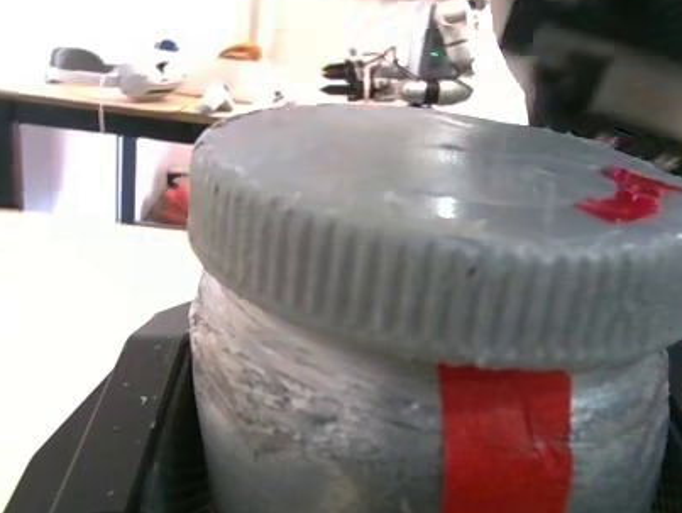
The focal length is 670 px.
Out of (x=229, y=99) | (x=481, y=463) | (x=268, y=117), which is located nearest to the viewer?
(x=481, y=463)

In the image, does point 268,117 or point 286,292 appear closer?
point 286,292

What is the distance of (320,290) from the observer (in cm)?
5.5

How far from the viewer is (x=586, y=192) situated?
65 mm

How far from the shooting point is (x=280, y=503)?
6.0cm

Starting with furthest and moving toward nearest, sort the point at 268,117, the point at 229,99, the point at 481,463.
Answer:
the point at 229,99 > the point at 268,117 > the point at 481,463

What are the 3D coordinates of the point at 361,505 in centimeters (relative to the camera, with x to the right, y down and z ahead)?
(0.2, 2.1, 5.7)

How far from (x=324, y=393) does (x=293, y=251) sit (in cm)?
1.2

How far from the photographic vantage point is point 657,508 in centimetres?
6.8

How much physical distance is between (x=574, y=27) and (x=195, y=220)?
0.077m

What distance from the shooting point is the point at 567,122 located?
124 mm

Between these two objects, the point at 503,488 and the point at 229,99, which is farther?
the point at 229,99

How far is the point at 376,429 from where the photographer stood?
55 mm

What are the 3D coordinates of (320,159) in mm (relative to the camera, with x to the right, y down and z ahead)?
(-2, -9, 65)

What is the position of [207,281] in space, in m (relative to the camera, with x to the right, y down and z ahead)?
(-0.013, 0.002, 0.065)

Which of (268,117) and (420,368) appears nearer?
(420,368)

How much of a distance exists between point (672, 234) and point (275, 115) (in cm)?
4.4

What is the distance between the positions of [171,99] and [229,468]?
1.281m

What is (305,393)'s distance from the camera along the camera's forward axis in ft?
0.188

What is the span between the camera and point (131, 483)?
60mm

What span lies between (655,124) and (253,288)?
0.286 feet

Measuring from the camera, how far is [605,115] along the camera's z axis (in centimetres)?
11.7

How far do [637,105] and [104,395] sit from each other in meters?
0.095
